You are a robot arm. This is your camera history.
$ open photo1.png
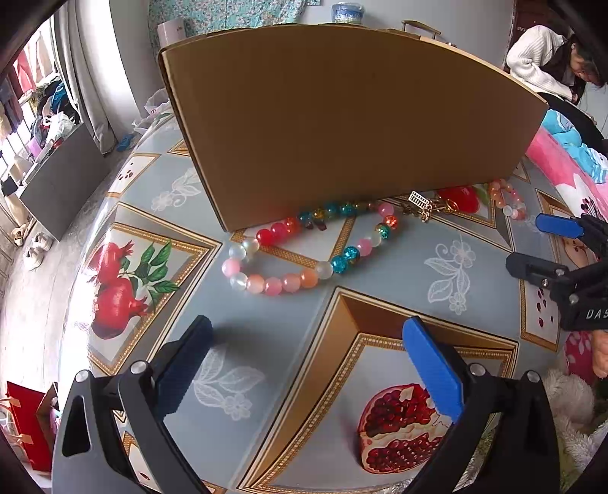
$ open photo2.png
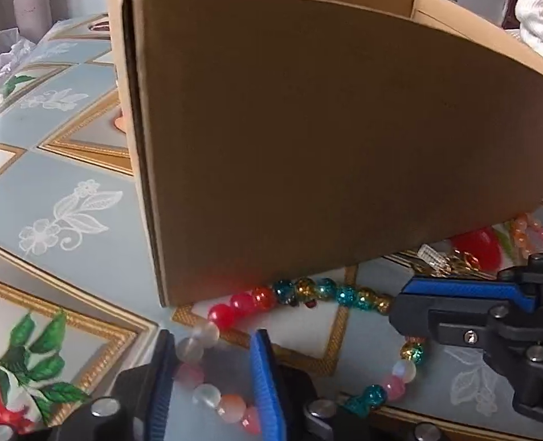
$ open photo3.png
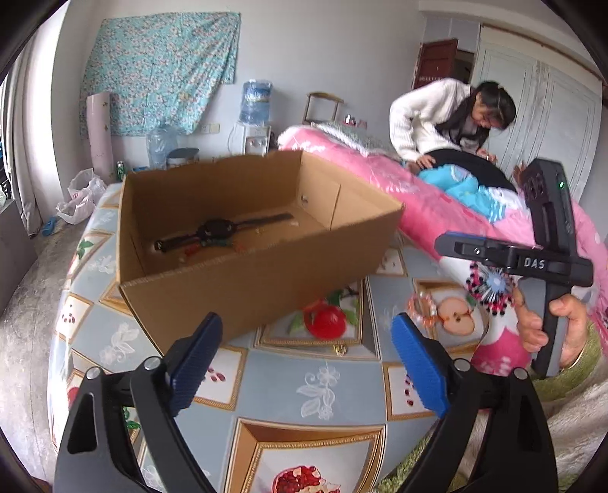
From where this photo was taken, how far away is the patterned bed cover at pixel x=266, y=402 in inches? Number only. 6.9
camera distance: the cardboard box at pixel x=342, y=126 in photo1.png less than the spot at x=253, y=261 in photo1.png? yes
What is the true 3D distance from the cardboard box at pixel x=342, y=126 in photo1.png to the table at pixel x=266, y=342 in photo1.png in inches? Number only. 4.4
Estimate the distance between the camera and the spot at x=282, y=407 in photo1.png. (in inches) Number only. 3.7
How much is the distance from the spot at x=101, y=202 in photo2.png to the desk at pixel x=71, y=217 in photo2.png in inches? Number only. 0.7
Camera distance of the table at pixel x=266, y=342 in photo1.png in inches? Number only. 4.4
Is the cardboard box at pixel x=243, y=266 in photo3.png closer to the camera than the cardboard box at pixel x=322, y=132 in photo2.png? no
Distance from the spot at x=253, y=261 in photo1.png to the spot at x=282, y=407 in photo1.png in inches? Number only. 3.2
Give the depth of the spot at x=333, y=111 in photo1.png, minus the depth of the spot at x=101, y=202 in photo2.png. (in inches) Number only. -2.9
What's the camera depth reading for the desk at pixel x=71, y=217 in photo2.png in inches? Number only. 6.1
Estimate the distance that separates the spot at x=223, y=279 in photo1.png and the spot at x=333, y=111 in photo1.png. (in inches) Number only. 4.2
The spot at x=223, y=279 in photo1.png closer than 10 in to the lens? yes
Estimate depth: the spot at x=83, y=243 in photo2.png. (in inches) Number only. 5.7
